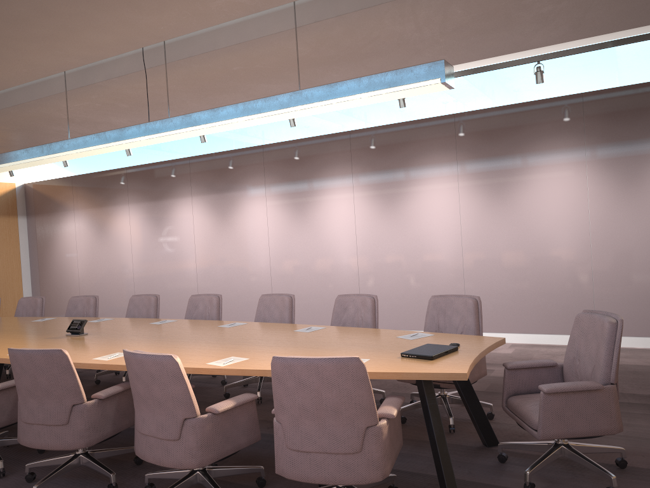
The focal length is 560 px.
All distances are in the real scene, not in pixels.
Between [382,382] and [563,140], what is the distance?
371 cm

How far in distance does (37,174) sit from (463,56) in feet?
34.1

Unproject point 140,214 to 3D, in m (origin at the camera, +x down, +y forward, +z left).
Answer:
(-0.54, 10.38, 3.40)

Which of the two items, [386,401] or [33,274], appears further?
[33,274]

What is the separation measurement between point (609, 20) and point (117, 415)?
471cm

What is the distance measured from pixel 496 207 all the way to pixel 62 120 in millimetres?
5471

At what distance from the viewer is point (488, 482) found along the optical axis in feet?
11.0

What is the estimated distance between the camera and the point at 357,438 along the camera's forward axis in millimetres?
2696

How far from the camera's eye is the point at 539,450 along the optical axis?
3.47 metres

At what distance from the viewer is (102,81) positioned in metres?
5.27

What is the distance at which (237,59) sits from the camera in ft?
16.0

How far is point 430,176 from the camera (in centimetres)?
768

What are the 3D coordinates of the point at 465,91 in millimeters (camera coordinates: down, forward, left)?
(-2095, 7726, -1930)

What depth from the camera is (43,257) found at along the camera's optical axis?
11.8m

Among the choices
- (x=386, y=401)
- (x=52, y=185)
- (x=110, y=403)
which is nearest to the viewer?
(x=386, y=401)

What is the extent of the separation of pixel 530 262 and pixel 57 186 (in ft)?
30.5

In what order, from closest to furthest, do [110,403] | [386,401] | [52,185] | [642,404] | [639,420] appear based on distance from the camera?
1. [386,401]
2. [110,403]
3. [639,420]
4. [642,404]
5. [52,185]

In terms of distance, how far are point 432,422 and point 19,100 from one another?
17.3ft

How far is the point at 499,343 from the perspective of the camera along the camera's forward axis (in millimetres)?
3775

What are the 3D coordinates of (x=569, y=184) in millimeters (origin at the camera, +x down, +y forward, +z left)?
(-721, 6838, -2965)

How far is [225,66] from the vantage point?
504cm

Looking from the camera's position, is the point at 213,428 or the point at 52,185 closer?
the point at 213,428

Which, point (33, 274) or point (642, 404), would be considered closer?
point (642, 404)
